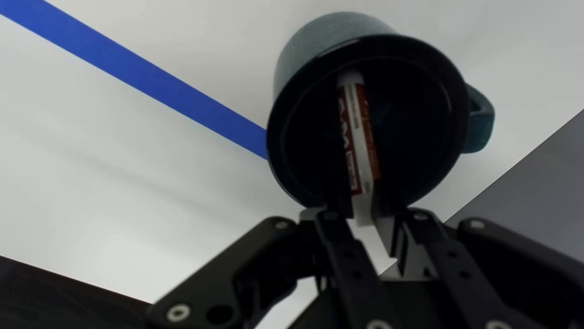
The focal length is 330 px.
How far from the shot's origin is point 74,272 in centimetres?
34.2

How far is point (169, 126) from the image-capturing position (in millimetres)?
258

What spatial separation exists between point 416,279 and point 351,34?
107 mm

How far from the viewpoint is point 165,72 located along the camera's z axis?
0.235m

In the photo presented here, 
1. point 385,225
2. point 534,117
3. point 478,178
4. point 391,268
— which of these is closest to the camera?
point 385,225

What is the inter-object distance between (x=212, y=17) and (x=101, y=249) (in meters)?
0.247

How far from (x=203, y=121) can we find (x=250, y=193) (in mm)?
77

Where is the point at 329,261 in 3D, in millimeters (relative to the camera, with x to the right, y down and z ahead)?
(10, 27, 95)

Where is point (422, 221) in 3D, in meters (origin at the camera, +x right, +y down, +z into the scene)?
(0.048, 0.020, 0.124)

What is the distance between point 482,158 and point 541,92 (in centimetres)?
6.3

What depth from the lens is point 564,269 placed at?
0.317 feet

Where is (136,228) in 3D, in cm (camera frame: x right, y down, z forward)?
(-14.6, 5.8, 31.3)

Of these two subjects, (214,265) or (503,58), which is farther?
(503,58)

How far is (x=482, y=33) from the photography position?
0.227 m

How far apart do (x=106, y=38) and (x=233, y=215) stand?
17.1cm

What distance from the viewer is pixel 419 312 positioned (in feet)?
0.275

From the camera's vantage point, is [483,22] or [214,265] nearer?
[214,265]

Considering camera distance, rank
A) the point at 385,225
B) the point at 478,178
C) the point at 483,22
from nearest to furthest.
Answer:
the point at 385,225 → the point at 483,22 → the point at 478,178

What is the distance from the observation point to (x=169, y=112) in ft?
0.824

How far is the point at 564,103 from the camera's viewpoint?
10.08 inches

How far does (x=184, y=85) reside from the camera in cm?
24.1

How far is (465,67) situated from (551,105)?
0.266 feet

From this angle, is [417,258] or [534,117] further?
[534,117]
